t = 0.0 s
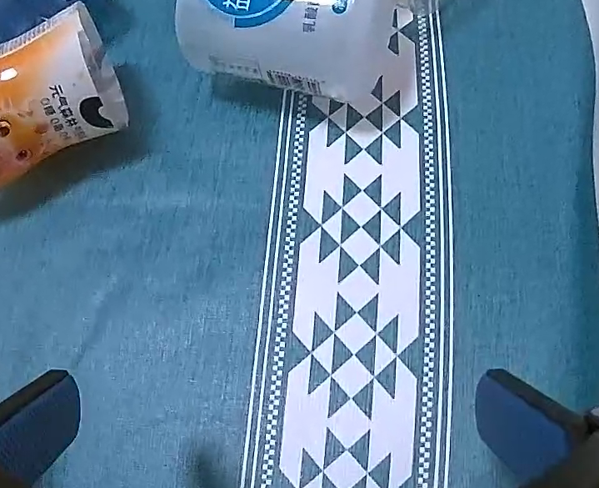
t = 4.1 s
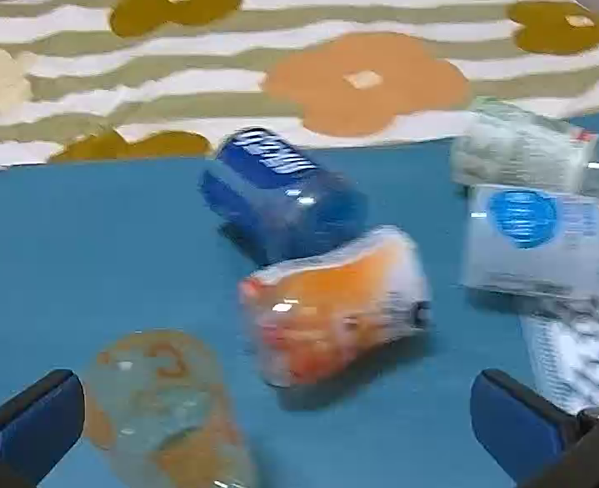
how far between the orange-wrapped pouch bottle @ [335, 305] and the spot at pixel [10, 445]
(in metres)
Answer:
0.199 meters
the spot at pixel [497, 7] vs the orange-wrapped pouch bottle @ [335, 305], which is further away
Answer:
The spot at pixel [497, 7]
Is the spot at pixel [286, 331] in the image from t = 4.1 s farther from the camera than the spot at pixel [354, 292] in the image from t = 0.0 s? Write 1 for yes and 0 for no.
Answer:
1
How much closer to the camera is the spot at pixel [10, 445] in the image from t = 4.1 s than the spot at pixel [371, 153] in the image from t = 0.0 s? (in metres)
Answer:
0.150 meters
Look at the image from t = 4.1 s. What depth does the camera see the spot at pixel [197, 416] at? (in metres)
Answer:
0.226 meters
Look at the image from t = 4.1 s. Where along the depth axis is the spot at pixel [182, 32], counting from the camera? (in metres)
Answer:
1.024 meters
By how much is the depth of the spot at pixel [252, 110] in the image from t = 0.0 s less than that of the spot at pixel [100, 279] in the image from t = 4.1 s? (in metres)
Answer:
0.120 meters
